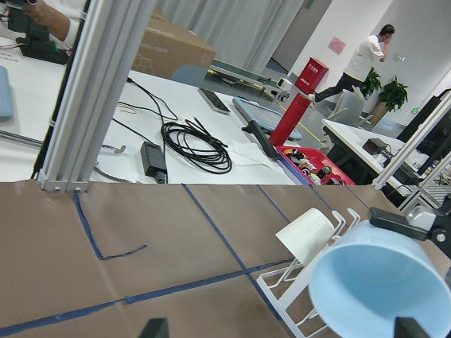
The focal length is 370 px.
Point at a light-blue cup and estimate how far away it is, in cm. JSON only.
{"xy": [375, 277], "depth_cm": 30.3}
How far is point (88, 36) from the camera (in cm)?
44.3
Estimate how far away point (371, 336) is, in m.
0.278
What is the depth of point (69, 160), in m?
0.538
